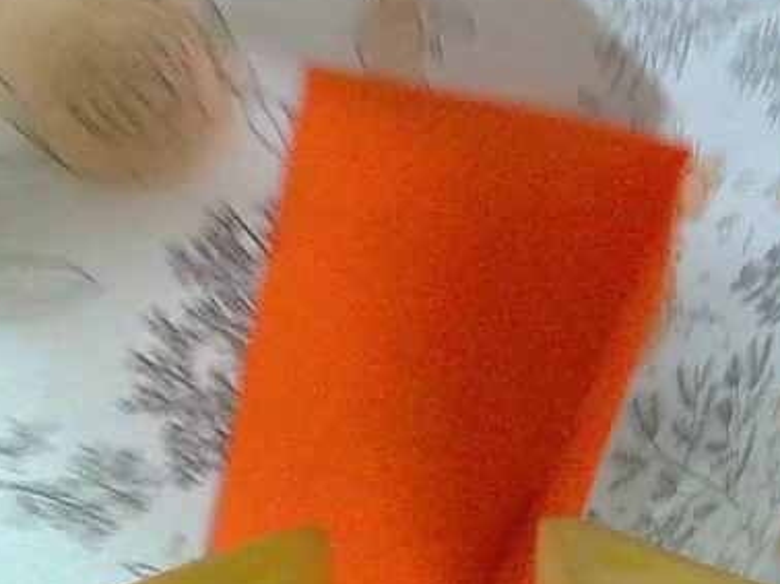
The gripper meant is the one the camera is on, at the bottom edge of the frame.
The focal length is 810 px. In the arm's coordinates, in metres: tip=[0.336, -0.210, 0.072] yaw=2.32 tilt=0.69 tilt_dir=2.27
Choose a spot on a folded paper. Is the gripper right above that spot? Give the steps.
Folded paper: at (455, 329)
Going straight down, the gripper lands at: (216, 357)
Offset right in the picture ≈ 0.047 m
Offset up in the picture ≈ -0.011 m (measured in the arm's xy plane; from this camera angle, the point appears above the landing spot)
Picture right, in the arm's axes = (cos(yaw), sin(yaw)) = (cos(2.32), sin(2.32)) = (-0.681, 0.732)
Picture up, in the arm's axes = (-sin(yaw), cos(yaw)) = (-0.732, -0.681)
Move = offset right × picture right + offset up × picture up = 0.047 × (-0.681, 0.732) + (-0.011) × (-0.732, -0.681) = (-0.024, 0.042) m
New position = tip + move = (0.336, -0.210) + (-0.024, 0.042) = (0.312, -0.168) m
Length of the move = √((-0.024)² + 0.042²) = 0.048 m
Lined up (within 0.02 m)? 0.048 ≥ 0.02, so no
